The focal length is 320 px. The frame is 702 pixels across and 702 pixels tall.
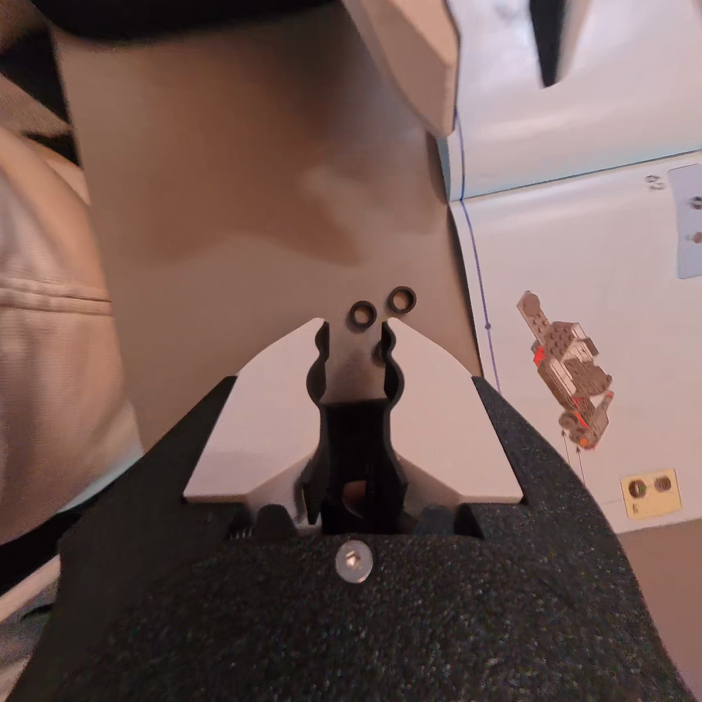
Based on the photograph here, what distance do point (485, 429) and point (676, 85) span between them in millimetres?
210

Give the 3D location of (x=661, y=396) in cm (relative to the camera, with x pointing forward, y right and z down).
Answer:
(16.5, 16.6, 2.4)

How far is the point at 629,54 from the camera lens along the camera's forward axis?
0.15 m

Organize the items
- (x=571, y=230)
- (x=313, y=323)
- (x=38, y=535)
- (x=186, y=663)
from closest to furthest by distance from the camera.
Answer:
(x=186, y=663) → (x=313, y=323) → (x=571, y=230) → (x=38, y=535)

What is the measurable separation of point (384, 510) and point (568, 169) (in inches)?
7.75

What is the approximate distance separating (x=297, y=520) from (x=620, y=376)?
186 mm

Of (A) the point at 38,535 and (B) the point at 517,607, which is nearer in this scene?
(B) the point at 517,607

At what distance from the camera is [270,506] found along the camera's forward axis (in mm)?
61

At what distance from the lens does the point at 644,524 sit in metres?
0.17

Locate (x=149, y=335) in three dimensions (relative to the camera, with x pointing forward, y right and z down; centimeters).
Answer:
(17.9, -11.2, -0.9)

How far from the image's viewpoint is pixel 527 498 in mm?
63

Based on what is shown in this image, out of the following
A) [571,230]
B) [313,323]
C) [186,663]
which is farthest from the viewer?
[571,230]

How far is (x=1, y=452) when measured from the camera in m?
0.15

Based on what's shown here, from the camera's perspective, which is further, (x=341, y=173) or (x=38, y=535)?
(x=38, y=535)

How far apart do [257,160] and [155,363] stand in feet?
0.41

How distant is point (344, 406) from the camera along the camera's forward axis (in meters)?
0.17

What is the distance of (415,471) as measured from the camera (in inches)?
2.71

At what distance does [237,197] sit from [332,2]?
10.8 centimetres

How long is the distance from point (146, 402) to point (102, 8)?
0.20m

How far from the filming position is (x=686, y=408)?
0.17 meters

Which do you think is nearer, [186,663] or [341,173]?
[186,663]

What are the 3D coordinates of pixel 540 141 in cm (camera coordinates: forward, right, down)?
(15.5, 9.6, -10.6)

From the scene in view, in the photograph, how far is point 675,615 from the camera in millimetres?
175
